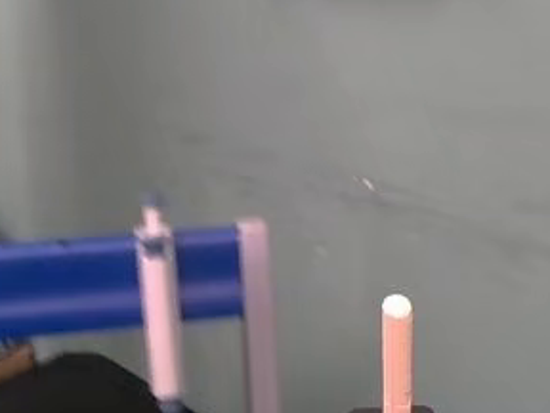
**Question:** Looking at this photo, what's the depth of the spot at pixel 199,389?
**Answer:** Approx. 53.5 in.

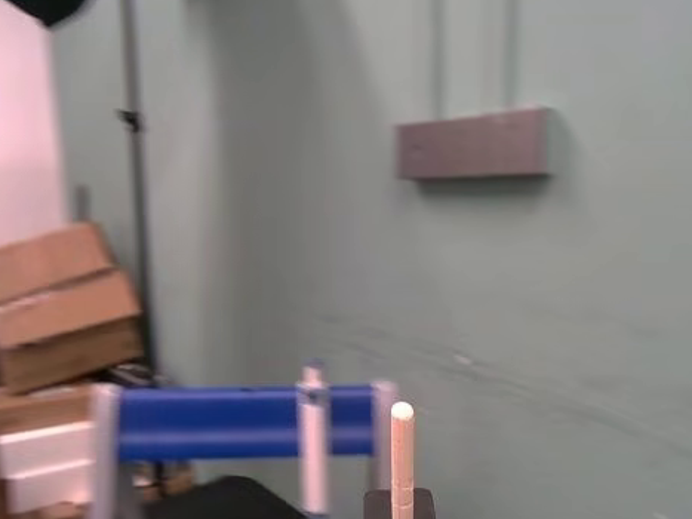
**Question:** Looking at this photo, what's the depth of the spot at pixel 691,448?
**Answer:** Approx. 26.3 in.

